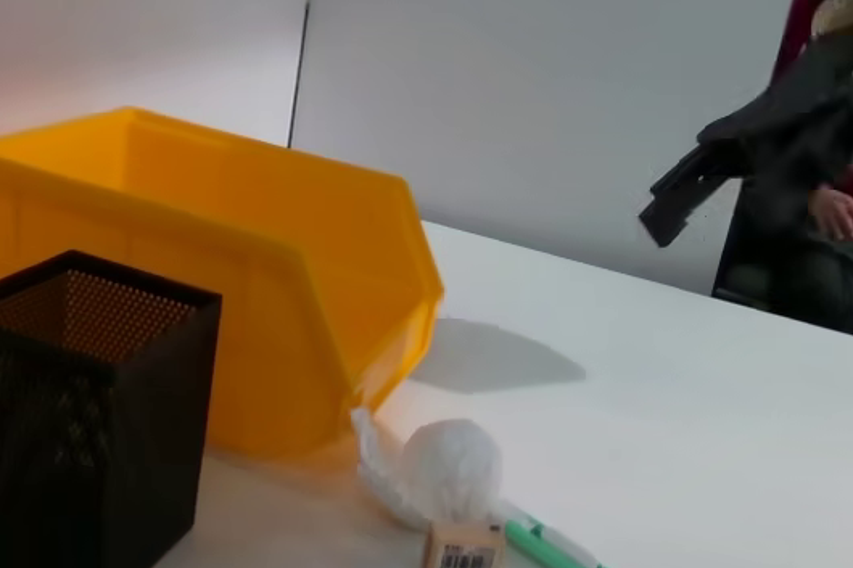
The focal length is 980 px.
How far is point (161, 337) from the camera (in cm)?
35.4
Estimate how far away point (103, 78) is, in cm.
60.8
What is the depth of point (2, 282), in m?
0.374
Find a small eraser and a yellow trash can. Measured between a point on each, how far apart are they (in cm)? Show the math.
Small eraser: pixel (459, 551), depth ~ 41.6 cm
Yellow trash can: pixel (345, 306), depth ~ 57.2 cm
Gap in the image plane ~ 10.6 cm
Depth gap = 57.2 - 41.6 = 15.6 cm
Distance = sqrt(gap in the image plane**2 + depth gap**2) = sqrt(10.6**2 + 15.6**2) = 18.9 cm
